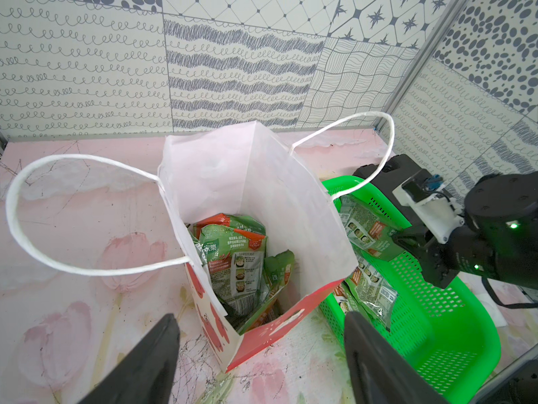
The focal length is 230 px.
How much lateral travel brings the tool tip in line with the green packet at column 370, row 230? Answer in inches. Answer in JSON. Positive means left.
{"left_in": -8.0}
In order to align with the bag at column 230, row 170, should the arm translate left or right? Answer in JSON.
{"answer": "left"}
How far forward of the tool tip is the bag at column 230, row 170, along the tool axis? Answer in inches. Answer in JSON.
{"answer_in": 9.8}
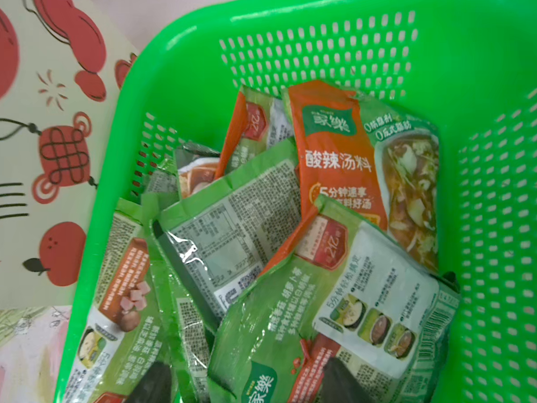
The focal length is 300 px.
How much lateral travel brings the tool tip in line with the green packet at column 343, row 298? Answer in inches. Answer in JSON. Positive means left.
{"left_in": -2.1}
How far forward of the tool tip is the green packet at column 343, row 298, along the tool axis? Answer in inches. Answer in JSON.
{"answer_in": 2.3}
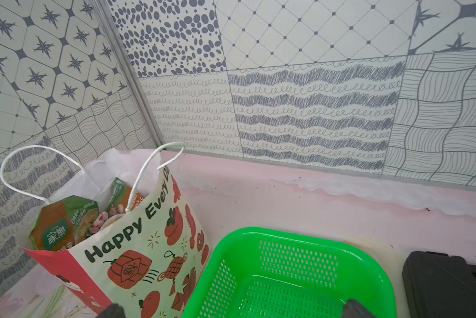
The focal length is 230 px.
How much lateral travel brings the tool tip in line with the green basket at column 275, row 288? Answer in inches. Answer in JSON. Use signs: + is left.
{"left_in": -3.3}
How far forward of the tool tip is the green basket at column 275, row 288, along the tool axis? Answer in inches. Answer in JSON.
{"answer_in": 9.5}
